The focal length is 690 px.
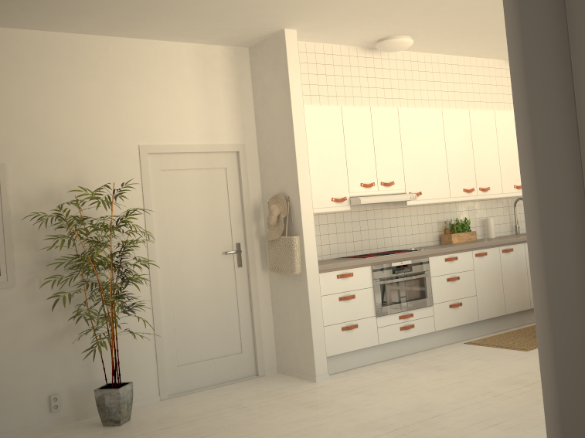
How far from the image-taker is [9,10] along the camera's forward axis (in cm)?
469

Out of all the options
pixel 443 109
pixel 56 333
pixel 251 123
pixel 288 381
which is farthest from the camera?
pixel 443 109

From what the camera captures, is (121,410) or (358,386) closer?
(121,410)

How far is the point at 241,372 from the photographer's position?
5946mm

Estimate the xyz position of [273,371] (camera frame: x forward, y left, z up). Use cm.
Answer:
(608, 16, -133)

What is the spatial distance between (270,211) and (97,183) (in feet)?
4.56

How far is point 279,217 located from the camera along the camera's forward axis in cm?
575

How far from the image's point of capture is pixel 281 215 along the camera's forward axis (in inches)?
225

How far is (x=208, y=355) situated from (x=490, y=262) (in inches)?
117

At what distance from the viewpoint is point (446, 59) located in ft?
22.9

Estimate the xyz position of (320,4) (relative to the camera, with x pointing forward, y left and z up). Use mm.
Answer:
(5031, -206, 1593)

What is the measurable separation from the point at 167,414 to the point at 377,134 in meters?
3.10

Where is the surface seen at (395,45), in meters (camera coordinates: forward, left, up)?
(6.13, -0.93, 1.57)

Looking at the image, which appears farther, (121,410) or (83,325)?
(83,325)

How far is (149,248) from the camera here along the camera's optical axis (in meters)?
5.53

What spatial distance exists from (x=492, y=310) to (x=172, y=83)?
12.5ft

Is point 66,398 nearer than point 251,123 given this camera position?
Yes

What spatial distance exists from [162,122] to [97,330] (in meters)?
1.75

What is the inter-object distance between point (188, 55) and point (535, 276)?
551 cm

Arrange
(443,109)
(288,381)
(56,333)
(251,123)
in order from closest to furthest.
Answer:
(56,333)
(288,381)
(251,123)
(443,109)

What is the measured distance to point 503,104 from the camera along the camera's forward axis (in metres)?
7.43

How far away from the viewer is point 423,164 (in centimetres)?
673

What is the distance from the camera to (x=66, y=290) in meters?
5.19
